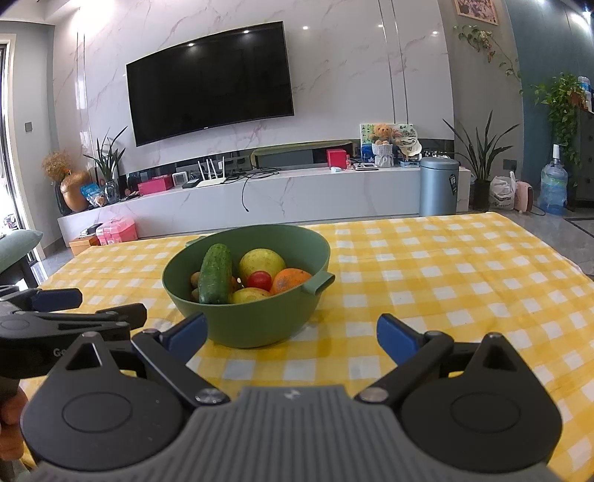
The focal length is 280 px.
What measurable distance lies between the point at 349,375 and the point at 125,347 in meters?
0.21

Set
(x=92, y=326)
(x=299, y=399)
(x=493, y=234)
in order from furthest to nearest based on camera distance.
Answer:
1. (x=493, y=234)
2. (x=92, y=326)
3. (x=299, y=399)

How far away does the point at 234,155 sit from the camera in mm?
1896

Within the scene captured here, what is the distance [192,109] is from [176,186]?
0.59 m

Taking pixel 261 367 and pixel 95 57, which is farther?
pixel 95 57

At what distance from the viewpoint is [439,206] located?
1.48m

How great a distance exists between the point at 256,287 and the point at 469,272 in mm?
315

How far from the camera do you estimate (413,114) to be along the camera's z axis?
169.4 centimetres

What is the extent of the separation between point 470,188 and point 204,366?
6.898ft

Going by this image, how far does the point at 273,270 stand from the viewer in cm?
35.1

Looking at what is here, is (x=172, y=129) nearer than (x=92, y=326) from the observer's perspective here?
No

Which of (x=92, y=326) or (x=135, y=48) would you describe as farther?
(x=135, y=48)

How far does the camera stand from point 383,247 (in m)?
0.47

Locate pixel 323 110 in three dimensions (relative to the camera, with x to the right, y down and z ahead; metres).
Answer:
(0.206, -0.958, 1.732)

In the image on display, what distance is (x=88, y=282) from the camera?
46.7cm

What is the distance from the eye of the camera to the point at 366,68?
157.3 cm

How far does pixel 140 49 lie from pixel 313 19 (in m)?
1.34

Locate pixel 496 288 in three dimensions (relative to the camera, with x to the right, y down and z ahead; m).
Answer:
(0.287, 0.055, 0.313)

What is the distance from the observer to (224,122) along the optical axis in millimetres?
1719

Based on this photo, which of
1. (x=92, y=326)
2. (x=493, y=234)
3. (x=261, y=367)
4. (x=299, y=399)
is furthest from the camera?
(x=493, y=234)

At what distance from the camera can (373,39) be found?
1.47 metres

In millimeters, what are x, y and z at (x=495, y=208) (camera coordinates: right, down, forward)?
(1529, -313, 1684)

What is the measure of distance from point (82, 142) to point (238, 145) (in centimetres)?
152.5
